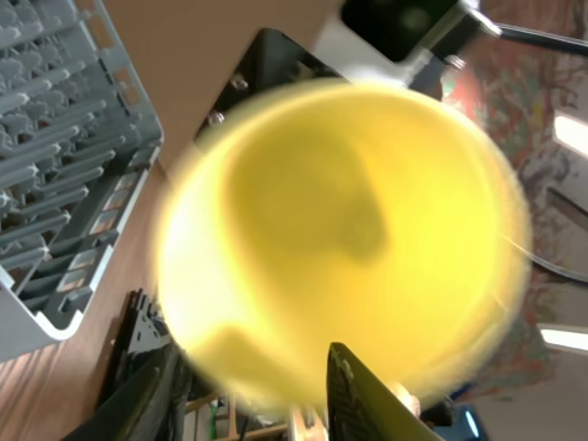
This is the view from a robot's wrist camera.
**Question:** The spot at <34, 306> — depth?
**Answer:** Close to 0.327 m.

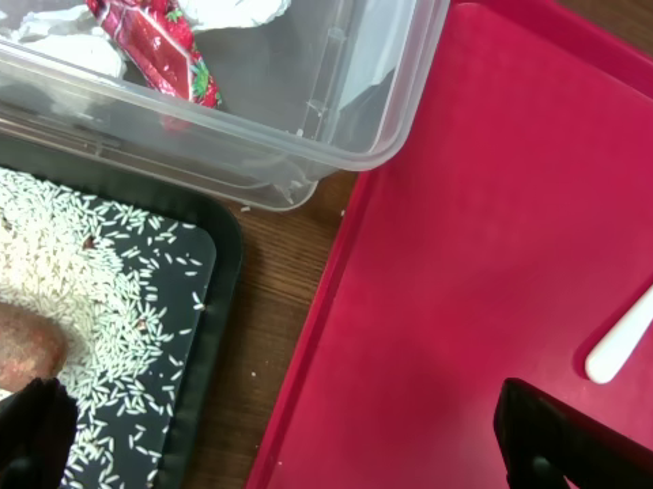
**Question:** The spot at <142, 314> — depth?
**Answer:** Close to 0.220 m.

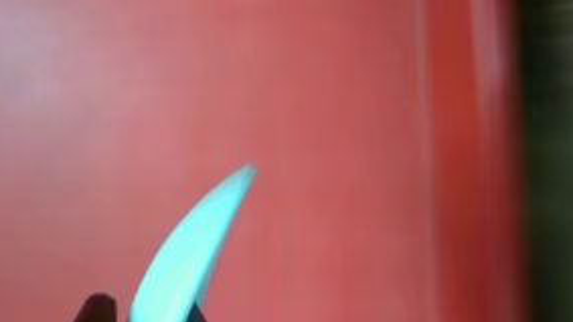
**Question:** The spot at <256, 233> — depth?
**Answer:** Close to 0.178 m.

